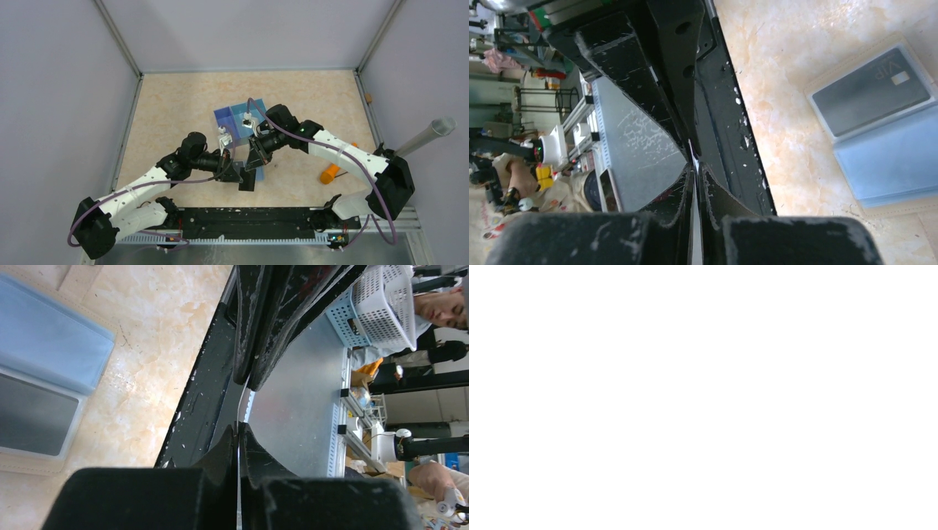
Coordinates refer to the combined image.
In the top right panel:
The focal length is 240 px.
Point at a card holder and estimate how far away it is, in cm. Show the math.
Pixel: (878, 127)
Edges: (854, 56), (924, 202)
Apparent size = √((924 - 854)² + (202 - 56)²) = 162 px
Real size ≈ 15.3 cm
Distance from the camera = focal length · real size / apparent size = 240 · 15.3 / 162 = 22.7 cm
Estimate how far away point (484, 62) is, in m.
2.595
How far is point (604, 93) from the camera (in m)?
0.684
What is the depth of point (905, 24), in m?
0.219
